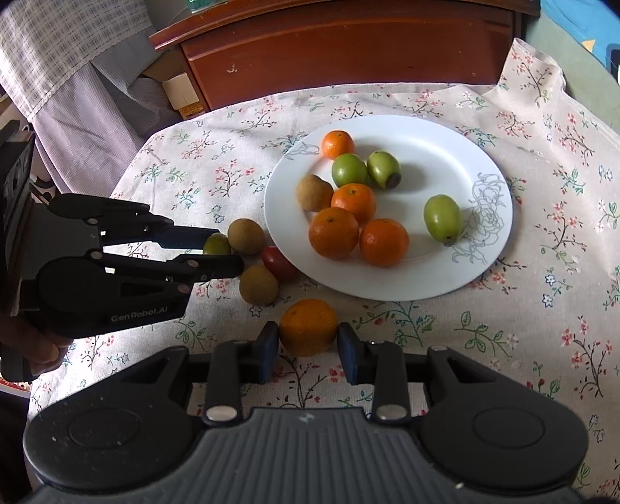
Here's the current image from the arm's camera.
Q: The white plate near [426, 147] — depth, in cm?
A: 24.2
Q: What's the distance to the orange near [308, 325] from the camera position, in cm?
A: 13.5
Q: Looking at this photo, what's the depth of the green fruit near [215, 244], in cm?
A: 21.0
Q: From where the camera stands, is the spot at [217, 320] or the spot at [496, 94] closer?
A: spot at [217, 320]
